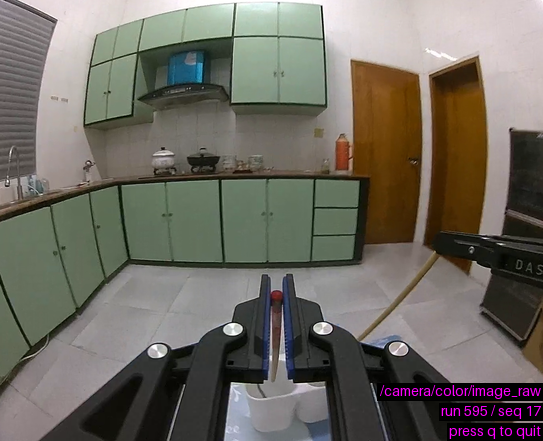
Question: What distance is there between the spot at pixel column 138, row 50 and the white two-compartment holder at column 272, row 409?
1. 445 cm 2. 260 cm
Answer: 2

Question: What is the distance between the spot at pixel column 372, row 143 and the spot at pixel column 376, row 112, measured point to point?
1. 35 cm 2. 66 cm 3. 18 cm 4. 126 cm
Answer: 1

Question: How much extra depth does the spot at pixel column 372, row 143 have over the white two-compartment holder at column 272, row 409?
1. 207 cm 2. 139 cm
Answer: 1

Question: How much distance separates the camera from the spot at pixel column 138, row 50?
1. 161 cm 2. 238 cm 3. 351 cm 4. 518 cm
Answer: 1

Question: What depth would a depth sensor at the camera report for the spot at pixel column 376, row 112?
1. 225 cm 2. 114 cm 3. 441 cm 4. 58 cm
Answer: 1

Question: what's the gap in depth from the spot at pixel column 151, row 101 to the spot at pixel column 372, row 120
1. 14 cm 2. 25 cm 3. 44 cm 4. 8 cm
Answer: 3

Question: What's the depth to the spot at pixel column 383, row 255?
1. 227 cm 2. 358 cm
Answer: 1

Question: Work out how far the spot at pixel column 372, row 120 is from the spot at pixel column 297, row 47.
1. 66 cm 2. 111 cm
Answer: 2

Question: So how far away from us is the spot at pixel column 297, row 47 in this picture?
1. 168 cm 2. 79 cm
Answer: 1

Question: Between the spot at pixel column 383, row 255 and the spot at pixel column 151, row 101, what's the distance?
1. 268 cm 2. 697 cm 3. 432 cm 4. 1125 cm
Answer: 1

